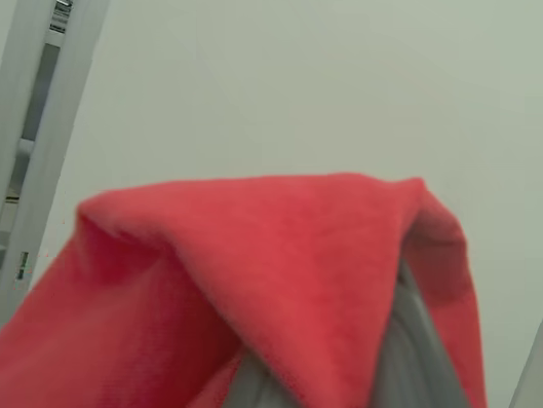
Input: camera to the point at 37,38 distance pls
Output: The point at 37,38 sits 57.7cm from the camera.
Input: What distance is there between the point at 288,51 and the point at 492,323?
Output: The straight-line distance between the point at 288,51 and the point at 492,323 is 65.5cm.
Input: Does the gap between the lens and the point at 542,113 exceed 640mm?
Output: Yes.
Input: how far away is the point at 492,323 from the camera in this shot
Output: From the lens, the point at 492,323 is about 95.0cm away.
